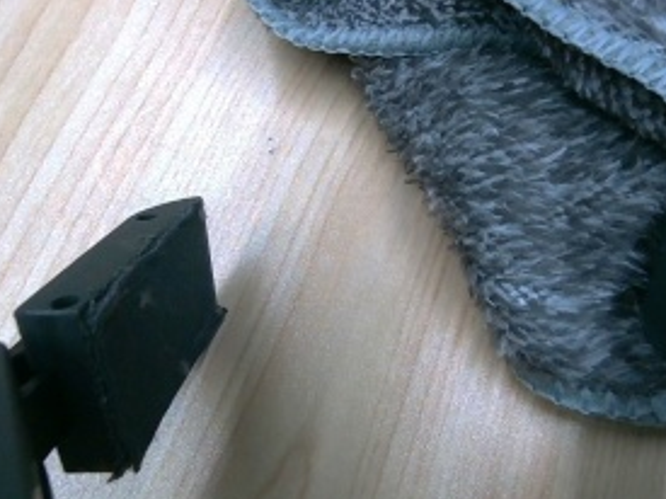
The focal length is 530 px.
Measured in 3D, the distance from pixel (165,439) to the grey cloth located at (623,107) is 0.097 m.
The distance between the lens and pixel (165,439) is 0.098 m.
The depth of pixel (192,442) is 0.097 m.
